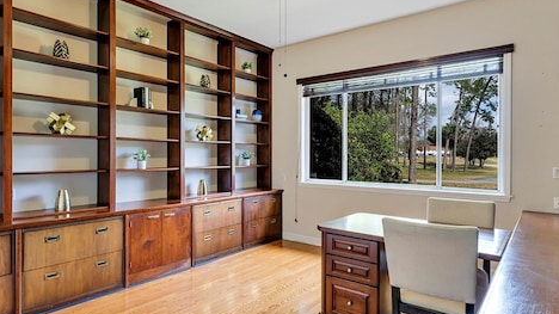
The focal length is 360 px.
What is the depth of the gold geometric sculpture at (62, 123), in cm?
329.7
